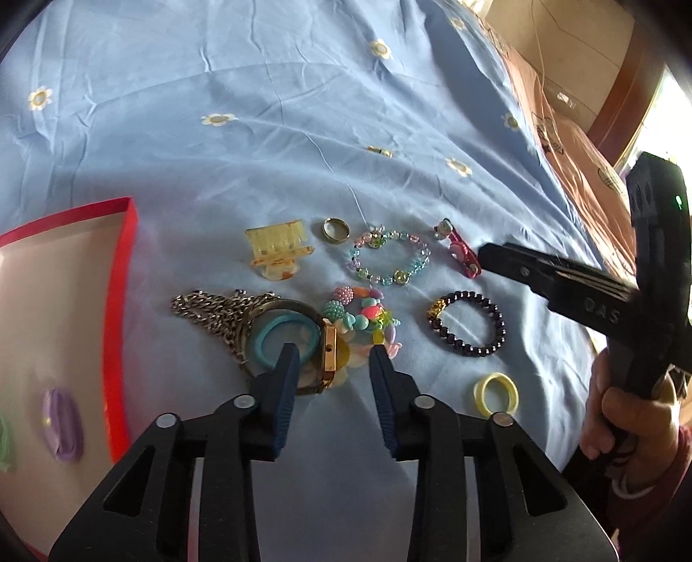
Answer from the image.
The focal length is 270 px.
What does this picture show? A black gripper reaches toward an assortment of bracelets, hair accessories and other small items spread on a light blue cloth, beside a white container with a red rim.
If you measured from the camera, would the red box at pixel (116, 302) or the spot at (542, 209) be closer? red box at pixel (116, 302)
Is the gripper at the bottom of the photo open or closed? The gripper is open.
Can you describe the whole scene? Beaded bracelets, a yellow hair clip, a ring, a chain and other small accessories lie on a light blue cloth with a daisy pattern. A white container with a red rim sits on the left with a purple item inside, and two black gripper jaws reach in from the bottom. On the right, a person's hand holds another black device, with an orange-toned patterned fabric behind it.
please estimate depth for the spot at (340, 344)
Measure in cm. Roughly is fine. Just the number. 16
